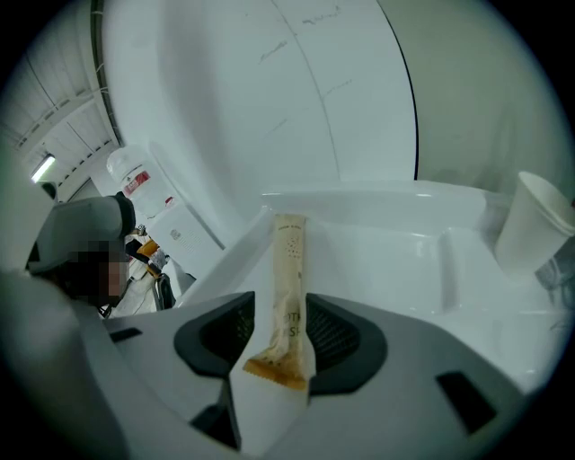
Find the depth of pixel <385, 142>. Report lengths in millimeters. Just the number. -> 109
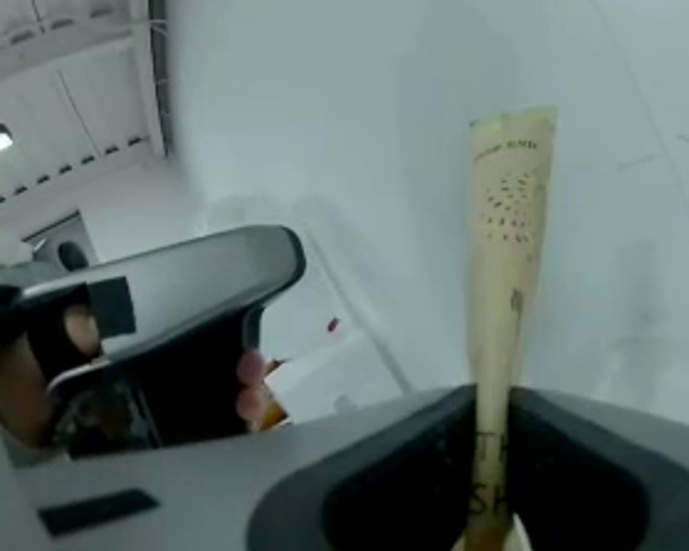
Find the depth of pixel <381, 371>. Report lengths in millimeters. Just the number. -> 1048
